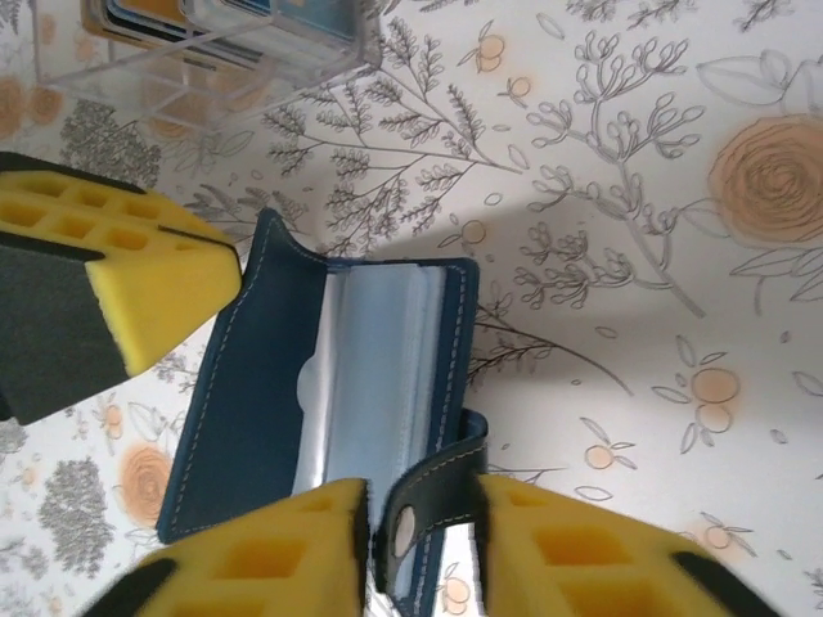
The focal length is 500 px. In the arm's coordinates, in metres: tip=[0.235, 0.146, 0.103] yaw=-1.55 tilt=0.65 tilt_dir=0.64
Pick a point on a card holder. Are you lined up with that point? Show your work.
Card holder: pixel (336, 366)
Going straight down, the gripper lands at: (421, 499)
Gap right in the picture: about -0.058 m
Gap up in the picture: about 0.022 m
Picture right, in the arm's axes = (cos(yaw), sin(yaw)) = (cos(-1.55), sin(-1.55)) = (0.021, -1.000)
Picture up, in the arm's axes = (-sin(yaw), cos(yaw)) = (1.000, 0.021)
Move = gap right * picture right + gap up * picture up = -0.058 * (0.021, -1.000) + 0.022 * (1.000, 0.021) = (0.021, 0.058) m
New position = tip + move = (0.235, 0.146) + (0.021, 0.058) = (0.256, 0.204) m
Length of the move = sqrt(0.021^2 + 0.058^2) = 0.062 m
Lined up (within 0.02 m)? 0.062 >= 0.02, so no
